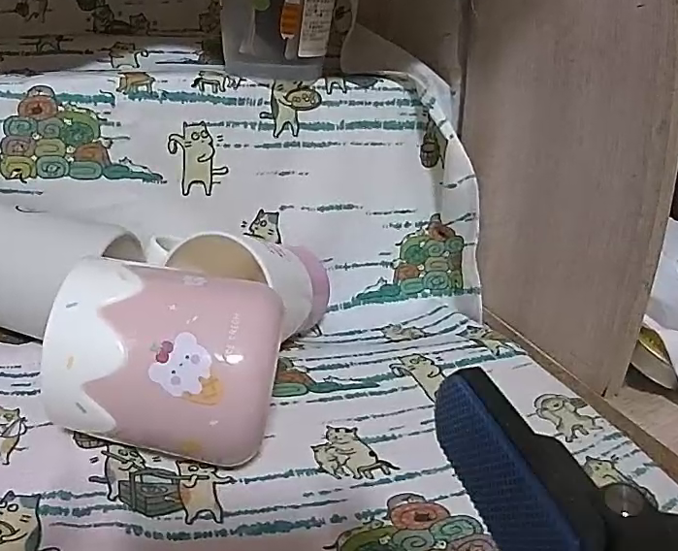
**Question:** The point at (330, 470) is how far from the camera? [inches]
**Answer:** About 10.6 in.

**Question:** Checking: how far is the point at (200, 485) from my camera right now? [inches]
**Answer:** It's about 9.8 in away.

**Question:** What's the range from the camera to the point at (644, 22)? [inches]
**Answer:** Its depth is about 11.0 in.

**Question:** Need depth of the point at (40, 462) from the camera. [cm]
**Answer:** It's roughly 23.5 cm from the lens.

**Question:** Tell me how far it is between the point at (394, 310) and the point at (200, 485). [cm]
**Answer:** Best guess: 25.0 cm.

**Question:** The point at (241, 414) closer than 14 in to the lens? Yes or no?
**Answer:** Yes

